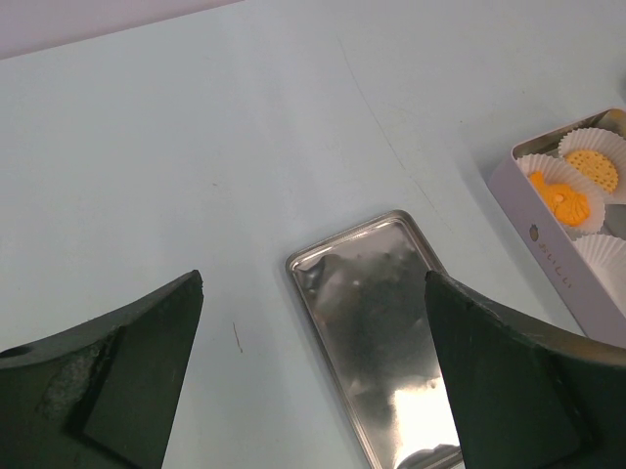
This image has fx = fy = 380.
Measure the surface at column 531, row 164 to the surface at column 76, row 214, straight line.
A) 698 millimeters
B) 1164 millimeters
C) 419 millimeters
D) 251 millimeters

C)

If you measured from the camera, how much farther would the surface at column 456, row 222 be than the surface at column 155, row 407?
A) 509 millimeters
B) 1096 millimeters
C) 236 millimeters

C)

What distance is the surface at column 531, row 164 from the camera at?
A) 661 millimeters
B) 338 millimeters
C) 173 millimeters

B)

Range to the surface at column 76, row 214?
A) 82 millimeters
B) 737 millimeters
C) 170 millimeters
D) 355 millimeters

D)

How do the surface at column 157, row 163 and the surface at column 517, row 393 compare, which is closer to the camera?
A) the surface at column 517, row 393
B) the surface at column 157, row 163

A)

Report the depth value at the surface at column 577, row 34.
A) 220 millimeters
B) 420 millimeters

B)

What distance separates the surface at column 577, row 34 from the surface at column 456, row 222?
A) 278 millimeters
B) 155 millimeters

A)

